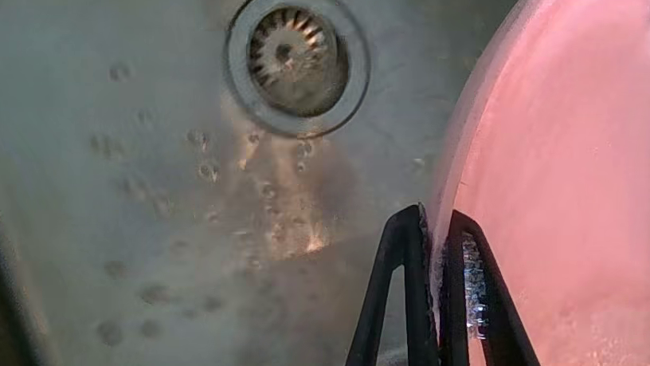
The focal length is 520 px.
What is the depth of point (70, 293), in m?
0.372
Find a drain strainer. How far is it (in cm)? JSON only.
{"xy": [297, 59], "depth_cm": 41.8}
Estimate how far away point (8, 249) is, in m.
0.353
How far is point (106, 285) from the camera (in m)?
0.381
